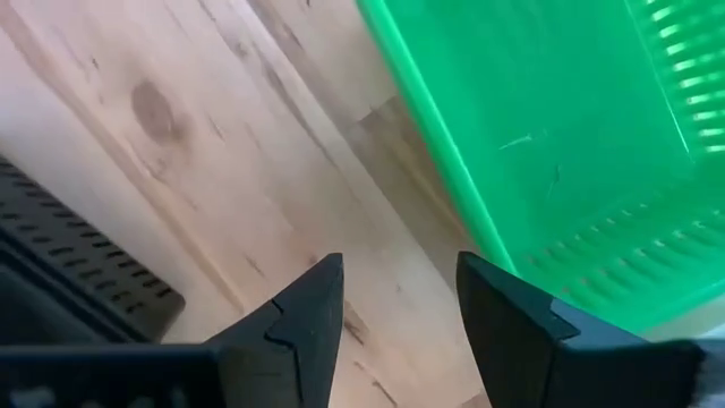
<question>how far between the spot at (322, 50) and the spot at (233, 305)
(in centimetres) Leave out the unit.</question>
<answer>12.9</answer>
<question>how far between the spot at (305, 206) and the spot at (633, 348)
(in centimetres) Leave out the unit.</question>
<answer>14.4</answer>
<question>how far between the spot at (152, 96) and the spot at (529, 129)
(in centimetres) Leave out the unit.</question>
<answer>17.5</answer>
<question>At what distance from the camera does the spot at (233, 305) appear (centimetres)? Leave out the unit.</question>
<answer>18.1</answer>
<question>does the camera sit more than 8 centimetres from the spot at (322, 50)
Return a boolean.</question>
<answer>true</answer>
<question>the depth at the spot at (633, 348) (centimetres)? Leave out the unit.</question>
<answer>4.6</answer>
